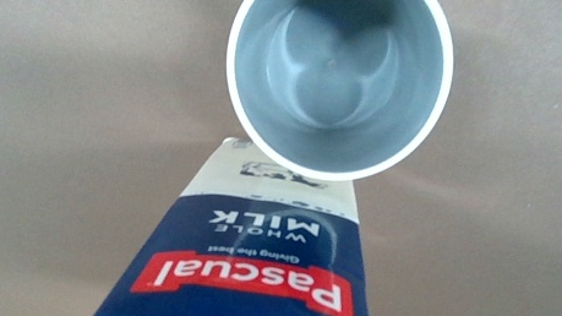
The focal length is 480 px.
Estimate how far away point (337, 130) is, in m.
0.263
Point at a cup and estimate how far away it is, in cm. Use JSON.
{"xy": [339, 45], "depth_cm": 25.6}
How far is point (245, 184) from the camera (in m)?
0.186
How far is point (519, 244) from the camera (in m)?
0.280
